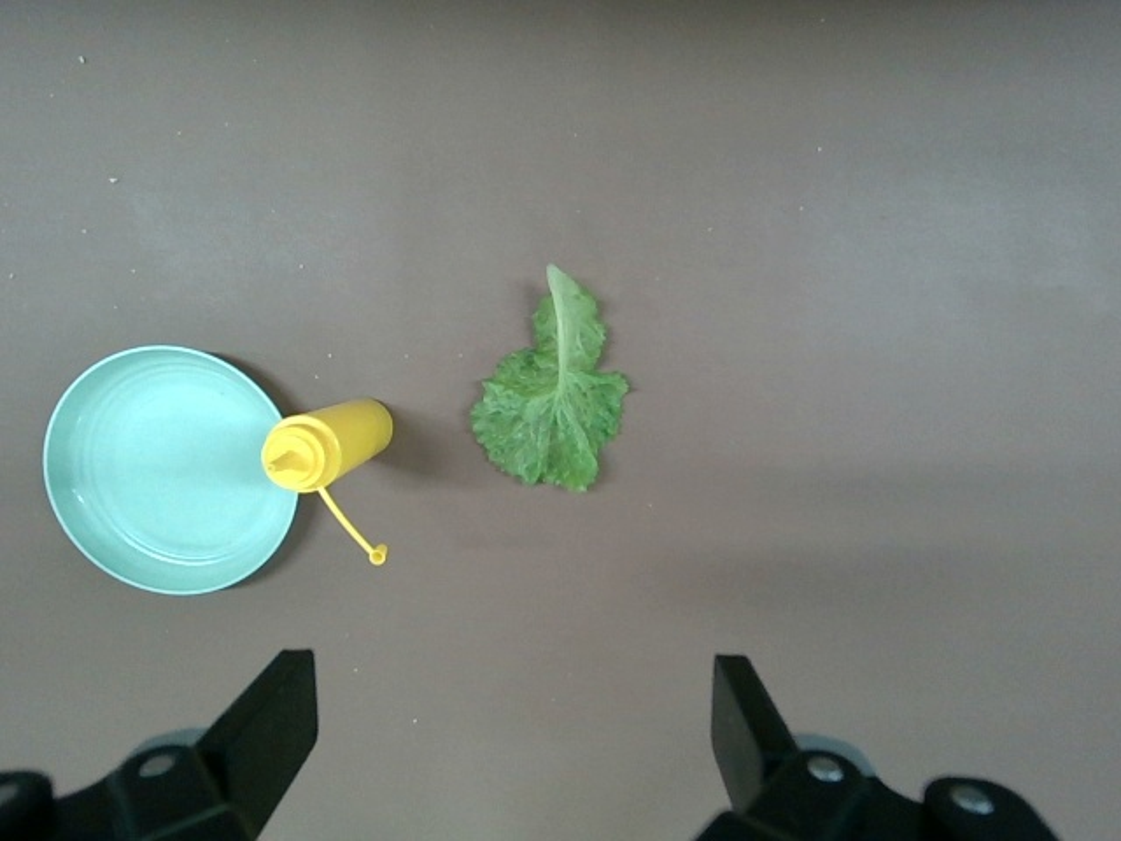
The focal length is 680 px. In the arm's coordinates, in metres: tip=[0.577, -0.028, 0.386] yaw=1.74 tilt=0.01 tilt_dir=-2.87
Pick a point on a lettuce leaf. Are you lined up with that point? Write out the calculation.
Lettuce leaf: pixel (547, 416)
Spot straight below the gripper: (547, 447)
Gap right in the picture ≈ 0.000 m
Gap up in the picture ≈ 0.026 m
Picture right, in the arm's axes = (cos(yaw), sin(yaw)) = (cos(1.74), sin(1.74)) = (-0.168, 0.986)
Picture up, in the arm's axes = (-sin(yaw), cos(yaw)) = (-0.986, -0.168)
Move = gap right × picture right + gap up × picture up = 0.000 × (-0.168, 0.986) + 0.026 × (-0.986, -0.168) = (-0.026, -0.004) m
Goal = tip + move = (0.577, -0.028) + (-0.026, -0.004) = (0.551, -0.032) m
Distance to move = √((-0.026)² + (-0.004)²) = 0.026 m
Lined up (within 0.02 m)? 0.026 ≥ 0.02, so no
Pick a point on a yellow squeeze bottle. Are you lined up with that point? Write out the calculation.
Yellow squeeze bottle: pixel (321, 445)
Spot straight below the gripper: (547, 447)
Gap right in the picture ≈ -0.129 m
Gap up in the picture ≈ 0.024 m
Picture right, in the arm's axes = (cos(yaw), sin(yaw)) = (cos(1.74), sin(1.74)) = (-0.168, 0.986)
Picture up, in the arm's axes = (-sin(yaw), cos(yaw)) = (-0.986, -0.168)
Move = gap right × picture right + gap up × picture up = -0.129 × (-0.168, 0.986) + 0.024 × (-0.986, -0.168) = (-0.002, -0.131) m
Goal = tip + move = (0.577, -0.028) + (-0.002, -0.131) = (0.575, -0.159) m
Distance to move = √((-0.002)² + (-0.131)²) = 0.131 m
Lined up (within 0.02 m)? 0.131 ≥ 0.02, so no
